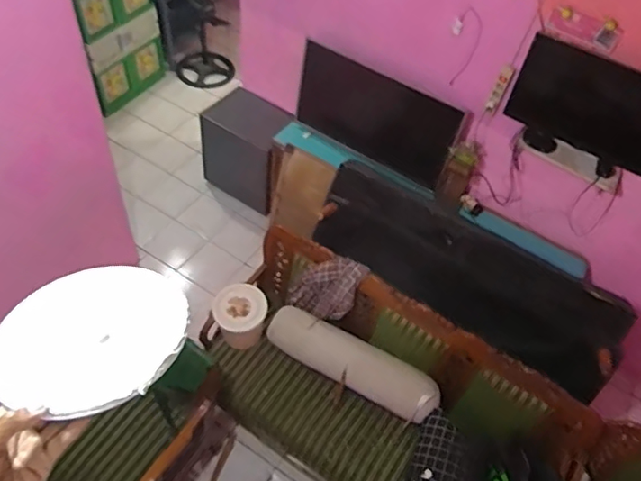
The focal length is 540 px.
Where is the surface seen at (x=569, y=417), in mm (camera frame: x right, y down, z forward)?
(1083, 769, 2340)

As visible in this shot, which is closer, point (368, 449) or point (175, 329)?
point (175, 329)

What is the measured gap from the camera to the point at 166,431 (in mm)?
2432

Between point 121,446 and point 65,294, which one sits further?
point 121,446

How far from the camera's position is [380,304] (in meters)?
2.666

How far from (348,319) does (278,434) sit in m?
0.672

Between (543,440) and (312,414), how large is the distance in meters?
1.074

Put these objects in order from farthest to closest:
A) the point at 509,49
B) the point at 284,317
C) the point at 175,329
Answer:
the point at 284,317
the point at 509,49
the point at 175,329

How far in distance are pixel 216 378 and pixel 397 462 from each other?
3.030 ft

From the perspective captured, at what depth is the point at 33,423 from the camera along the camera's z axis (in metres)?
0.480

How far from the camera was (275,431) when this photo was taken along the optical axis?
2736 millimetres

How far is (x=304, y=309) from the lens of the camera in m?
2.871

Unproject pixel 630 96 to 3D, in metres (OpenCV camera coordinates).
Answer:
(1.384, -0.640, 2.346)

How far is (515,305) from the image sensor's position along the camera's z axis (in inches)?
106.28

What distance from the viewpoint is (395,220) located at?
274.7 cm

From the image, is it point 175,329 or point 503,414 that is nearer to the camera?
point 175,329

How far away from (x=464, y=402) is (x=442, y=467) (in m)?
0.310

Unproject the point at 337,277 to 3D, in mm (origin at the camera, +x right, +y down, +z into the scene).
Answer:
(85, 188, 2723)

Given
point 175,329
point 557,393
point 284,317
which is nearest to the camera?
point 175,329

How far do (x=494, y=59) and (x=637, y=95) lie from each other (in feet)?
2.278

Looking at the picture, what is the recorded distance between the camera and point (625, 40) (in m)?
2.219

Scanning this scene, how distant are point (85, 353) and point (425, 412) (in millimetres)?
2234

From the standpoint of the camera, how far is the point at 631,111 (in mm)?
2375
